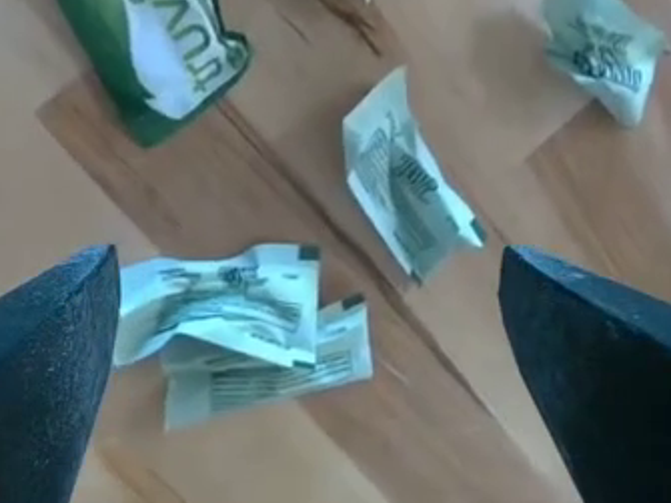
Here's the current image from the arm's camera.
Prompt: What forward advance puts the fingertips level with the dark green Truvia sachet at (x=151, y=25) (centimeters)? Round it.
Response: 6 cm

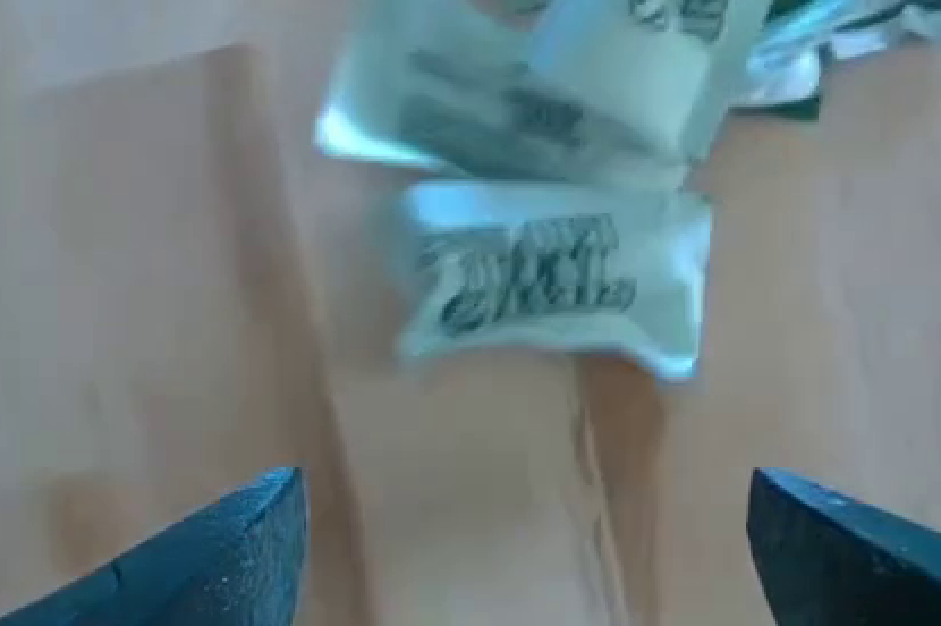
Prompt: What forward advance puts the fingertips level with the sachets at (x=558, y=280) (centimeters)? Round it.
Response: 2 cm

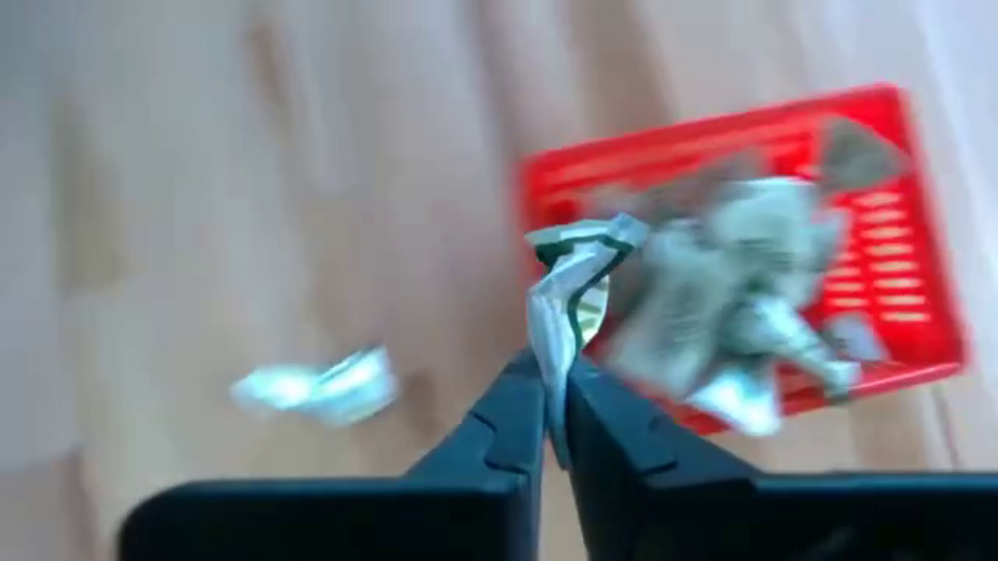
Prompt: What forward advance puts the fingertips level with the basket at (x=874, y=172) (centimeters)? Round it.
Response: 11 cm

